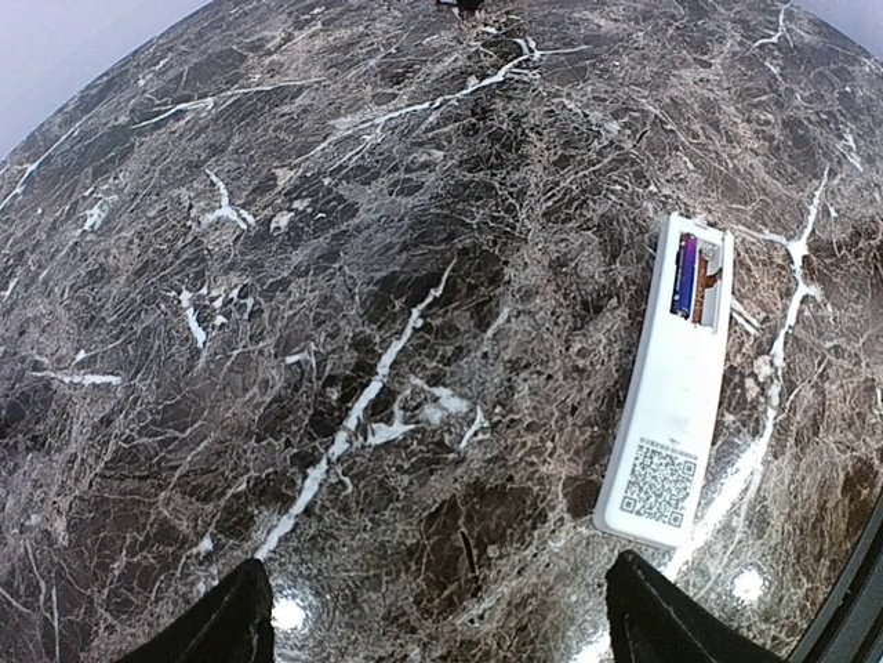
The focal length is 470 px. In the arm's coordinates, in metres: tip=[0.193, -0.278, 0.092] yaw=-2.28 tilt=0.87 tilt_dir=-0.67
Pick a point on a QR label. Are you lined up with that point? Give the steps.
QR label: at (658, 484)
Spot straight below the gripper: (452, 569)
Offset right in the picture ≈ 0.077 m
Offset up in the picture ≈ 0.024 m
Picture right, in the arm's axes = (cos(yaw), sin(yaw)) = (cos(-2.28), sin(-2.28)) = (-0.651, -0.759)
Picture up, in the arm's axes = (-sin(yaw), cos(yaw)) = (0.759, -0.651)
Move = offset right × picture right + offset up × picture up = 0.077 × (-0.651, -0.759) + 0.024 × (0.759, -0.651) = (-0.032, -0.074) m
Goal = tip + move = (0.193, -0.278) + (-0.032, -0.074) = (0.161, -0.352) m
Length of the move = √((-0.032)² + (-0.074)²) = 0.081 m
Lined up (within 0.02 m)? 0.081 ≥ 0.02, so no
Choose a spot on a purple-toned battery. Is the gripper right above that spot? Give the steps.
Purple-toned battery: at (686, 274)
Spot straight below the gripper: (452, 569)
Offset right in the picture ≈ 0.109 m
Offset up in the picture ≈ 0.112 m
Picture right, in the arm's axes = (cos(yaw), sin(yaw)) = (cos(-2.28), sin(-2.28)) = (-0.651, -0.759)
Picture up, in the arm's axes = (-sin(yaw), cos(yaw)) = (0.759, -0.651)
Move = offset right × picture right + offset up × picture up = 0.109 × (-0.651, -0.759) + 0.112 × (0.759, -0.651) = (0.014, -0.156) m
Goal = tip + move = (0.193, -0.278) + (0.014, -0.156) = (0.207, -0.434) m
Length of the move = √(0.014² + (-0.156)²) = 0.157 m
Lined up (within 0.02 m)? 0.157 ≥ 0.02, so no
